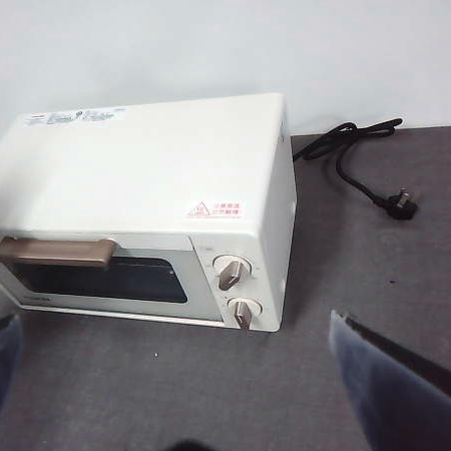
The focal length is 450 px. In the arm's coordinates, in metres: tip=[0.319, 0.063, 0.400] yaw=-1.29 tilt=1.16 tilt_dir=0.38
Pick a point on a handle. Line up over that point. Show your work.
Handle: at (24, 251)
Going straight down, the gripper lands: below the picture
Gap right in the picture ≈ -0.203 m
Gap up in the picture ≈ 0.237 m
Picture right, in the arm's axes = (cos(yaw), sin(yaw)) = (cos(-1.29), sin(-1.29)) = (0.277, -0.961)
Picture up, in the arm's axes = (-sin(yaw), cos(yaw)) = (0.961, 0.277)
Move = gap right × picture right + gap up × picture up = -0.203 × (0.277, -0.961) + 0.237 × (0.961, 0.277) = (0.172, 0.261) m
Target = tip + move = (0.319, 0.063) + (0.172, 0.261) = (0.491, 0.324) m
Distance to move = √(0.172² + 0.261²) = 0.313 m
Lined up before moving (within 0.02 m)? 0.313 ≥ 0.02, so no
